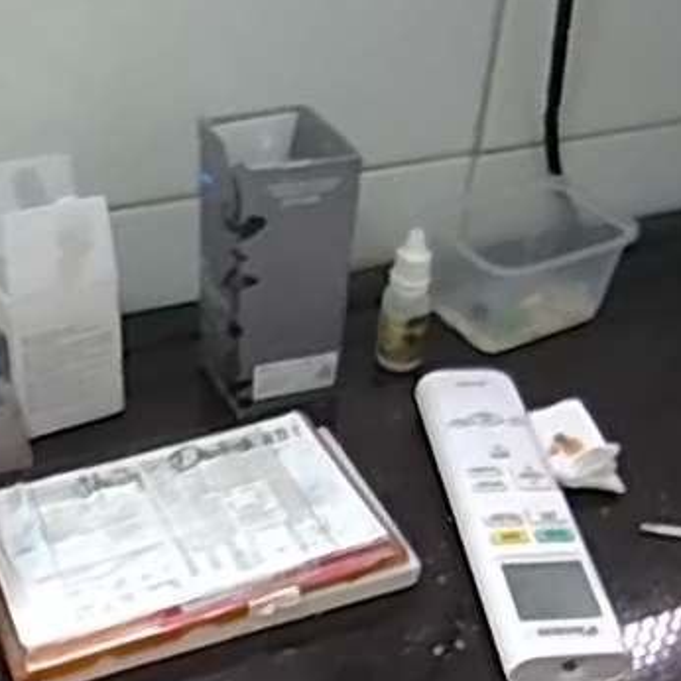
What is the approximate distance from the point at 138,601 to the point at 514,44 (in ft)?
1.31

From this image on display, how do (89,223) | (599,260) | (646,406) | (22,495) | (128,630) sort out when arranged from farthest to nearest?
1. (599,260)
2. (646,406)
3. (89,223)
4. (22,495)
5. (128,630)

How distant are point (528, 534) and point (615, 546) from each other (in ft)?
0.17

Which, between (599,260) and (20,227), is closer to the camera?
(20,227)

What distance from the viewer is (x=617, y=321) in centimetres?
65.9

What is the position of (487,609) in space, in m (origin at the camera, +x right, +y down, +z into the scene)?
(0.056, 0.103, 0.439)

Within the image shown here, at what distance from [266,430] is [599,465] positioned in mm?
146

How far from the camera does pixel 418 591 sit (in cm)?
45.9

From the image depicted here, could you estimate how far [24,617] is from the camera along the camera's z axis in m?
0.40

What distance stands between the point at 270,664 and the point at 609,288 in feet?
1.10

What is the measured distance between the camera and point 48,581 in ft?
1.37

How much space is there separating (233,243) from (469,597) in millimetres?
190

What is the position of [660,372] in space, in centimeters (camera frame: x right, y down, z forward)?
(16.5, 1.7, 60.7)

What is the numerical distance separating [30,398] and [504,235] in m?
0.31

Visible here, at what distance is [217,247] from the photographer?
551 millimetres

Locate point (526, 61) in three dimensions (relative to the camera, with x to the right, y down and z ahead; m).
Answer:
(0.103, -0.153, 0.667)

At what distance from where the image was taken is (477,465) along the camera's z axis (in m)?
0.49

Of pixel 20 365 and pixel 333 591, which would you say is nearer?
pixel 333 591

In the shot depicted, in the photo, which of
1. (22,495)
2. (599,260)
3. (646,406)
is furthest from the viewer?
(599,260)

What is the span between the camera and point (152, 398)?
0.59 m

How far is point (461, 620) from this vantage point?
44.6 centimetres

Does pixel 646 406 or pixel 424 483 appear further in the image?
pixel 646 406

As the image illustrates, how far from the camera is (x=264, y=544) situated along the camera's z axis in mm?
441
